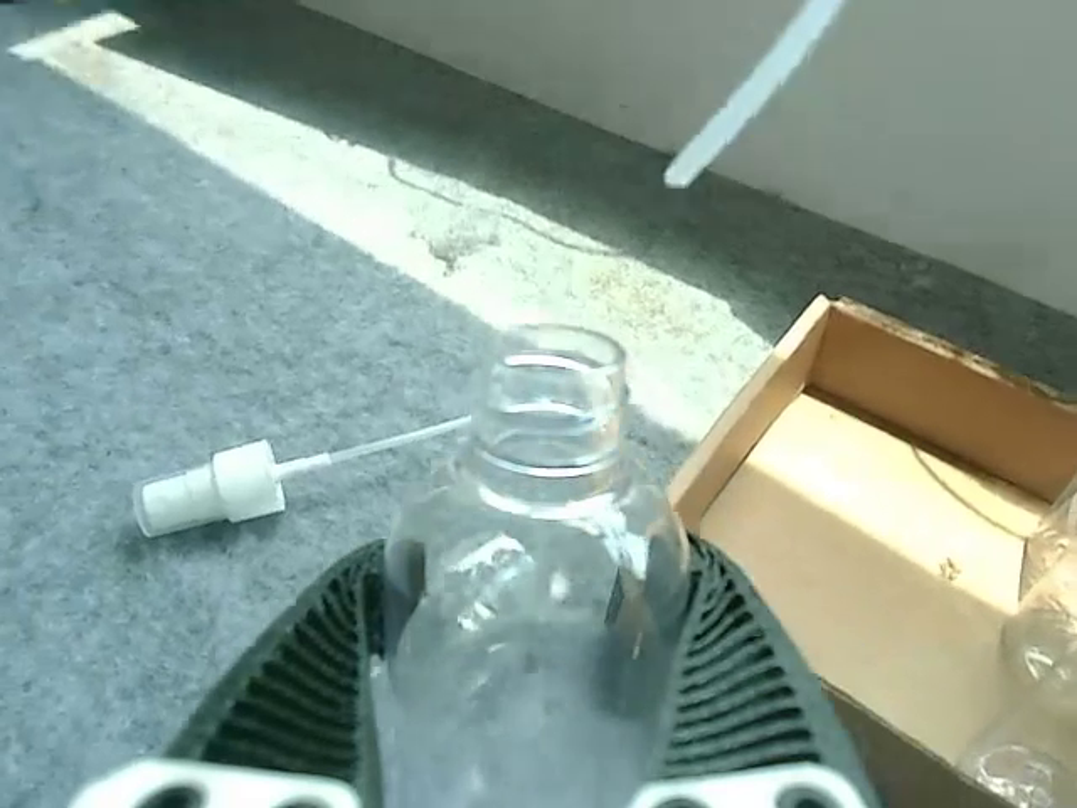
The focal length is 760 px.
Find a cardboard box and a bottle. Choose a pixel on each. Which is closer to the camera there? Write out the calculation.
Cardboard box: pixel (877, 478), depth ~ 28.1 cm
Bottle: pixel (535, 571), depth ~ 10.7 cm
Compare the depths: 10.7 < 28.1
Closer: bottle
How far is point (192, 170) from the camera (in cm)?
39.0
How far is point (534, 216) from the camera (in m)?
0.393
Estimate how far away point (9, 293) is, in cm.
30.9
